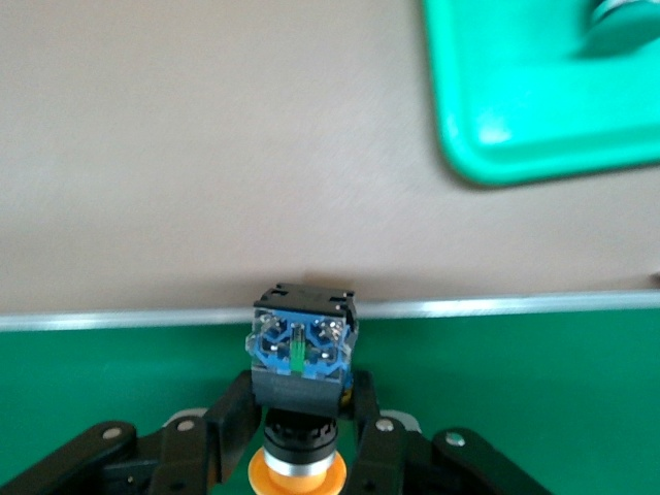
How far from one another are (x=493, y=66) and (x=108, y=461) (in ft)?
0.815

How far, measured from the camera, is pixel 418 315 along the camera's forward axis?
0.166 metres

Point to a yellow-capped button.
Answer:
(301, 356)

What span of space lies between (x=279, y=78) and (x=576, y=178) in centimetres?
18.1

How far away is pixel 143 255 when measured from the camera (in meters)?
0.248

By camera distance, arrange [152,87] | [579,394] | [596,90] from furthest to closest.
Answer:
1. [152,87]
2. [596,90]
3. [579,394]

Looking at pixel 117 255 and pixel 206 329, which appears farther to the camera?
pixel 117 255

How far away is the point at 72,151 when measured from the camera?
24.7 cm

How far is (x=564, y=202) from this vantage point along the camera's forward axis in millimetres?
227

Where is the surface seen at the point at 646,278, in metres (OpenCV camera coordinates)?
(0.179, 0.017, 0.226)

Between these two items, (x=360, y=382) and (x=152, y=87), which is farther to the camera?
(x=152, y=87)

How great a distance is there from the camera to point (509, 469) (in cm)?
9.6

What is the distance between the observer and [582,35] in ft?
0.719

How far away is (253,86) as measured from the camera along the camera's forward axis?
0.236 metres

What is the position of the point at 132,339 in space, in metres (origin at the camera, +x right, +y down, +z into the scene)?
(-0.087, 0.040, 0.173)

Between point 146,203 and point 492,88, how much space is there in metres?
0.216

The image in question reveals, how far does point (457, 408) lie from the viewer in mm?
166
